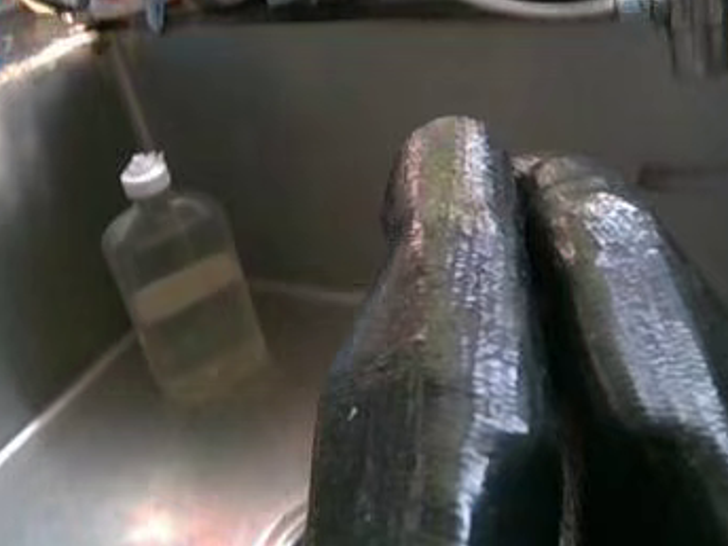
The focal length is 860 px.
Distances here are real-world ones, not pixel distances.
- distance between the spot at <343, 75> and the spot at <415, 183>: 0.48 metres
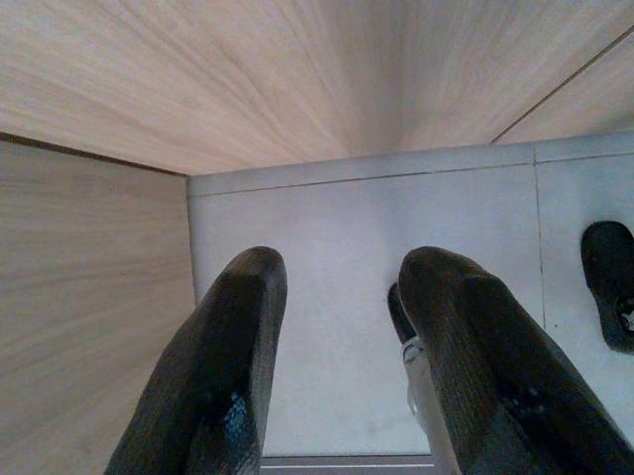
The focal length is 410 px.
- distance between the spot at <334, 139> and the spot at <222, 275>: 0.45 metres
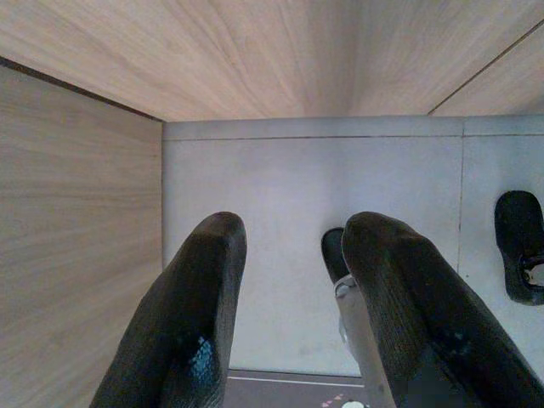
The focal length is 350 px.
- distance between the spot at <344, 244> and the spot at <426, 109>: 0.54 metres
